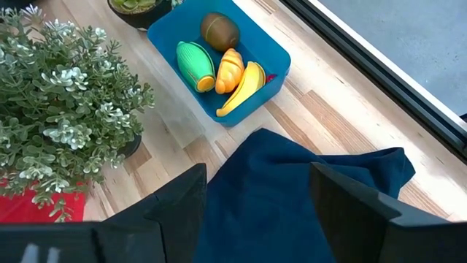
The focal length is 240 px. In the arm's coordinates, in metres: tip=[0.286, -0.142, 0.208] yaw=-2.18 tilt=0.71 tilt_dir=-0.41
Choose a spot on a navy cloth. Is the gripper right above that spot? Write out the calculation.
Navy cloth: pixel (261, 229)
Where the gripper would land: (273, 198)
Error right in the picture: about -0.016 m
Error up in the picture: about -0.035 m
Picture right, in the arm's axes = (cos(yaw), sin(yaw)) = (cos(-2.18), sin(-2.18)) = (-0.572, -0.820)
Picture up, in the arm's axes = (-sin(yaw), cos(yaw)) = (0.820, -0.572)
Move = error right * picture right + error up * picture up = -0.016 * (-0.572, -0.820) + (-0.035) * (0.820, -0.572) = (-0.020, 0.033) m
New position = tip + move = (0.286, -0.142) + (-0.020, 0.033) = (0.266, -0.109) m
Distance to move = sqrt((-0.020)^2 + 0.033^2) = 0.039 m
Lined up (within 0.02 m)? 0.039 >= 0.02, so no
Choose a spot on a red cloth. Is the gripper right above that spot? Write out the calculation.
Red cloth: pixel (20, 211)
Where the gripper would land: (273, 198)
Error right in the picture: about -0.340 m
Error up in the picture: about -0.016 m
Picture right, in the arm's axes = (cos(yaw), sin(yaw)) = (cos(-2.18), sin(-2.18)) = (-0.572, -0.820)
Picture up, in the arm's axes = (-sin(yaw), cos(yaw)) = (0.820, -0.572)
Move = error right * picture right + error up * picture up = -0.340 * (-0.572, -0.820) + (-0.016) * (0.820, -0.572) = (0.181, 0.288) m
New position = tip + move = (0.286, -0.142) + (0.181, 0.288) = (0.467, 0.146) m
Distance to move = sqrt(0.181^2 + 0.288^2) = 0.340 m
Lined up (within 0.02 m)? 0.340 >= 0.02, so no
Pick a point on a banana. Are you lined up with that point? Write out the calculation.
Banana: pixel (253, 77)
Where the gripper would land: (273, 198)
Error right in the picture: about -0.019 m
Error up in the picture: about 0.165 m
Picture right, in the arm's axes = (cos(yaw), sin(yaw)) = (cos(-2.18), sin(-2.18)) = (-0.572, -0.820)
Picture up, in the arm's axes = (-sin(yaw), cos(yaw)) = (0.820, -0.572)
Move = error right * picture right + error up * picture up = -0.019 * (-0.572, -0.820) + 0.165 * (0.820, -0.572) = (0.146, -0.079) m
New position = tip + move = (0.286, -0.142) + (0.146, -0.079) = (0.432, -0.221) m
Distance to move = sqrt(0.146^2 + (-0.079)^2) = 0.166 m
Lined up (within 0.02 m)? 0.166 >= 0.02, so no
